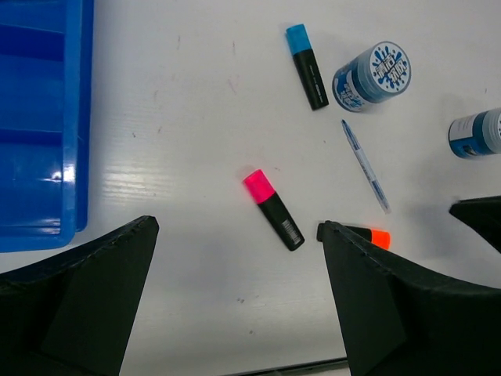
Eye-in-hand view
I need the width of the pink-capped highlighter @ (263,192).
(A) 52 millimetres
(B) 110 millimetres
(C) 231 millimetres
(D) 25 millimetres
D
Before I go further, how long is the pink-capped highlighter @ (263,192)?
(A) 104 millimetres
(B) 64 millimetres
(C) 170 millimetres
(D) 276 millimetres
A
Estimate, in the real 3D scene, the distance from the pink-capped highlighter @ (263,192) to the blue pen @ (354,142).
(A) 241 millimetres
(B) 373 millimetres
(C) 156 millimetres
C
So which is further, the blue pen @ (354,142) or the pink-capped highlighter @ (263,192)?
(A) the blue pen
(B) the pink-capped highlighter
A
